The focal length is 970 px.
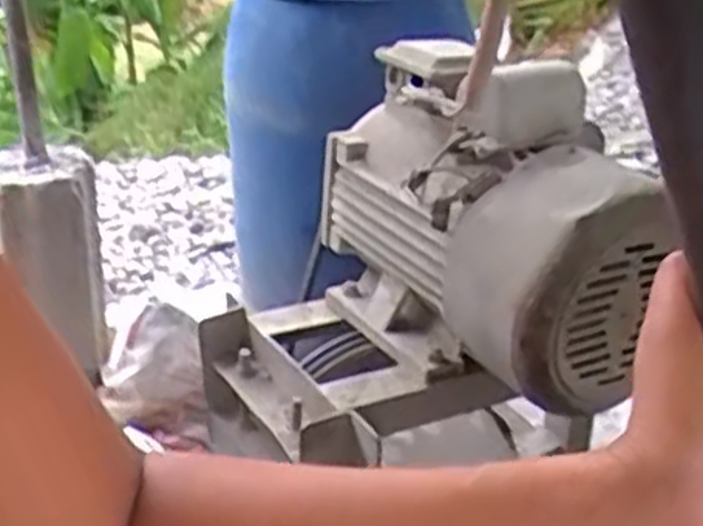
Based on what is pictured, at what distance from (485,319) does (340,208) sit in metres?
0.276

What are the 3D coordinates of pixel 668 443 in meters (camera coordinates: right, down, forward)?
(0.106, 0.060, 0.319)

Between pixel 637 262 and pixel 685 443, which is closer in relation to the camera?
pixel 685 443

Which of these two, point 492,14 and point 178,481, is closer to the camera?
point 178,481

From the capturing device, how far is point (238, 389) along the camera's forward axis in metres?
1.090

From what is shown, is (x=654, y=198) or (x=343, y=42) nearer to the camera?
(x=654, y=198)

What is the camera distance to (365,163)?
3.607ft

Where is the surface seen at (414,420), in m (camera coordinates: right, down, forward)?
(0.074, 0.183, 1.121)

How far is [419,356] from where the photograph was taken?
102.8cm

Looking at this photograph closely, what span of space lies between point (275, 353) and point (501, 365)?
28.0 centimetres

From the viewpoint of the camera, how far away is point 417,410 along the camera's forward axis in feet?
3.661

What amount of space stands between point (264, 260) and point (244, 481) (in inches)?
52.21

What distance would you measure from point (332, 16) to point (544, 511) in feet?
4.366

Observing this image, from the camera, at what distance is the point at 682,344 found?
34.0 cm

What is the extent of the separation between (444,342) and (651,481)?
73.5 centimetres

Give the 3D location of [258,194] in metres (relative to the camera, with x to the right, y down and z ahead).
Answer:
(-0.164, -0.122, 1.724)

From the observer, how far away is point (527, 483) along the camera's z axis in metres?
0.352

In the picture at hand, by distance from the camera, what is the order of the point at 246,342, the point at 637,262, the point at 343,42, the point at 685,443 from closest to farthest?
1. the point at 685,443
2. the point at 637,262
3. the point at 246,342
4. the point at 343,42

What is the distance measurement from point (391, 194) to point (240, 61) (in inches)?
32.58

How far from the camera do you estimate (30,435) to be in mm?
343

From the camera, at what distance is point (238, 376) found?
1.100m

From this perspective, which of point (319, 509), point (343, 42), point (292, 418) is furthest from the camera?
point (343, 42)

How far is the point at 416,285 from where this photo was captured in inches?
40.43
